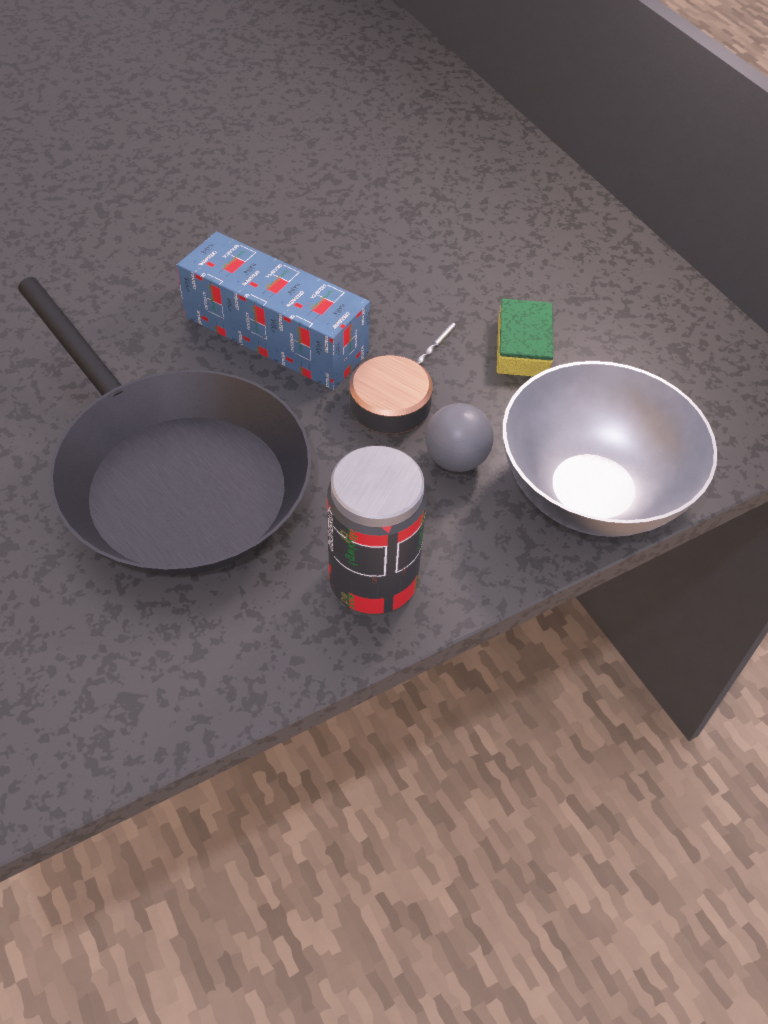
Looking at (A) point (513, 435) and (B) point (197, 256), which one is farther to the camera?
(B) point (197, 256)

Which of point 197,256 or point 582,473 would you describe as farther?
point 197,256

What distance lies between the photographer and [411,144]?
132.7cm

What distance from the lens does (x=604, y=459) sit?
1.00 meters

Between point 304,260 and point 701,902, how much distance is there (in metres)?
1.08

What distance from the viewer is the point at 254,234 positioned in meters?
1.20

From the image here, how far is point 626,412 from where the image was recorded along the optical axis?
1000 mm

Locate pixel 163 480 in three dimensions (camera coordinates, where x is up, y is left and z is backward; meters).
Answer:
(0.030, 0.213, -0.968)

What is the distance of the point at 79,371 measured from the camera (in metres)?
1.06

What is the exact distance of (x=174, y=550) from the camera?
91.9cm

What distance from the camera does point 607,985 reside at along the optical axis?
1.40 meters

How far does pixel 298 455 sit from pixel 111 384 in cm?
20.2

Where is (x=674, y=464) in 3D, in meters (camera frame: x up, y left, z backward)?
(0.046, -0.281, -0.968)

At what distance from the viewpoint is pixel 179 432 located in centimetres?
100.5

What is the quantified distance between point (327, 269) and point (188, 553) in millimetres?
424

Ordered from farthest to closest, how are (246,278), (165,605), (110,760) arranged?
(246,278)
(165,605)
(110,760)

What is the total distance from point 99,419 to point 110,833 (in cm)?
79.8

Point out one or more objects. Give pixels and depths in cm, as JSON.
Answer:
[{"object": "pan", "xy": [173, 461], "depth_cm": 98.3}, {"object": "jar", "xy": [375, 528], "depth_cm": 78.8}]
